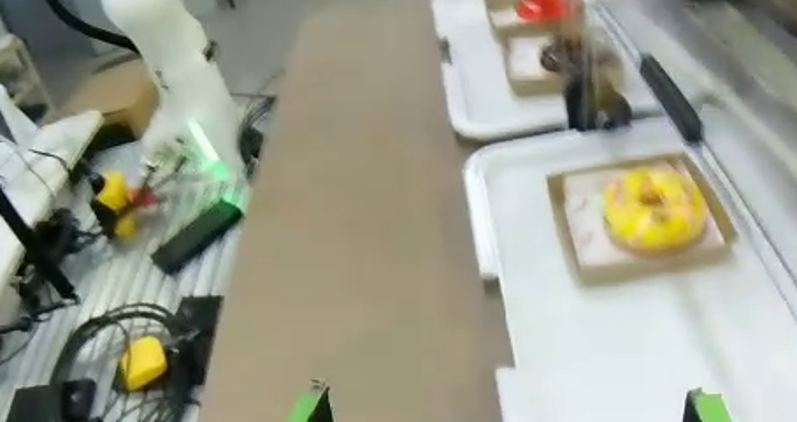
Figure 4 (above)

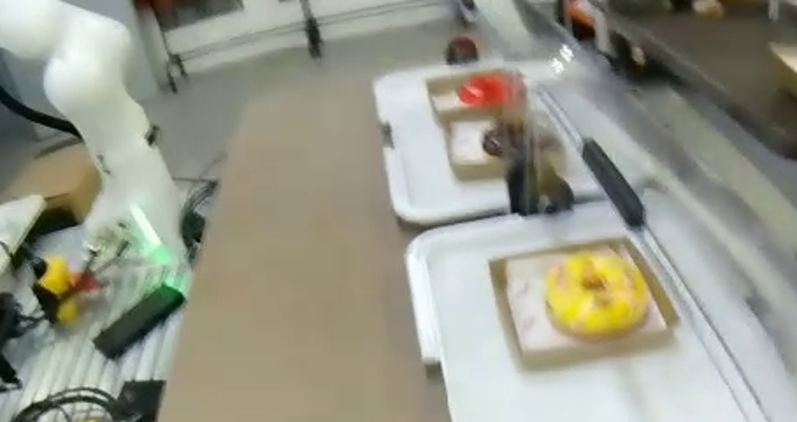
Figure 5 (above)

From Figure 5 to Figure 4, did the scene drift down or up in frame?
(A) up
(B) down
A
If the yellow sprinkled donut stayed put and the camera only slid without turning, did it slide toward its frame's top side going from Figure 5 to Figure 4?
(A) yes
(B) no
B
